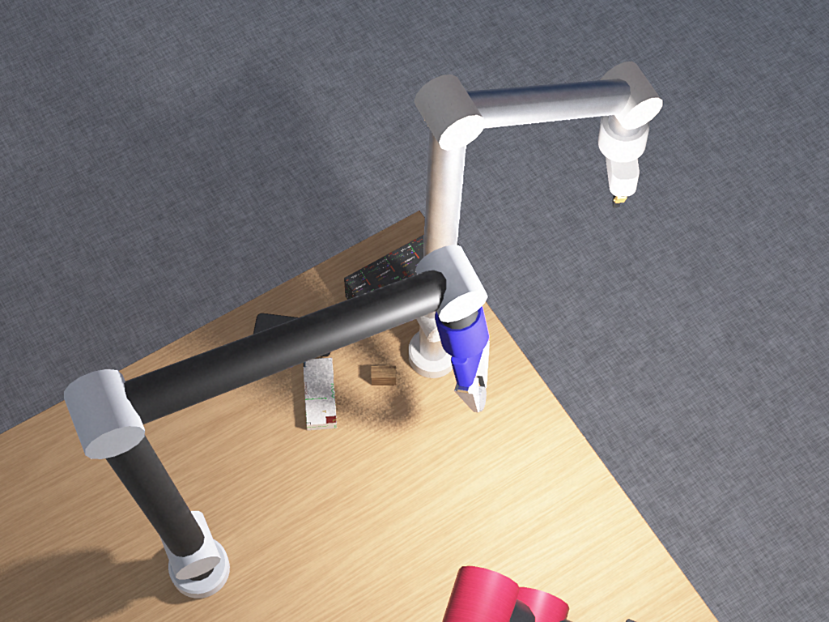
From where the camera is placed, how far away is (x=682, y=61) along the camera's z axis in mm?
3849

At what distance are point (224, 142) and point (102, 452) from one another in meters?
2.196

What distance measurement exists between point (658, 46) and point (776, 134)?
0.419 meters

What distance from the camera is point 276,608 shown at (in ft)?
7.270

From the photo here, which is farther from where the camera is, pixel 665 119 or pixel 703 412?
pixel 665 119

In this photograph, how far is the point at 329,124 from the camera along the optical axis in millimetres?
3740

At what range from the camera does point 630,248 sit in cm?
357.7

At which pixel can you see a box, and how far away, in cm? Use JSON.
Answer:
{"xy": [320, 394], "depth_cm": 235.7}

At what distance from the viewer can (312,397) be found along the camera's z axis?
7.723 feet

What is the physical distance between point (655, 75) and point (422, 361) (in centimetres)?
175.7

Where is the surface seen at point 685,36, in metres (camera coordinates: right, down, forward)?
(0.768, -0.780, 3.890)

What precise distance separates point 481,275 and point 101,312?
971 mm

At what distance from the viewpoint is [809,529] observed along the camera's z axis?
3.240m

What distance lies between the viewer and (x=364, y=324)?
1791 mm

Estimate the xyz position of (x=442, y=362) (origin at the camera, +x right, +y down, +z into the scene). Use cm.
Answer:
(4.8, 8.9, 237.7)

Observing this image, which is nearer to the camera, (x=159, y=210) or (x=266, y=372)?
(x=266, y=372)

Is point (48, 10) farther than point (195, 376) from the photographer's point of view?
Yes

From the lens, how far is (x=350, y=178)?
3663mm
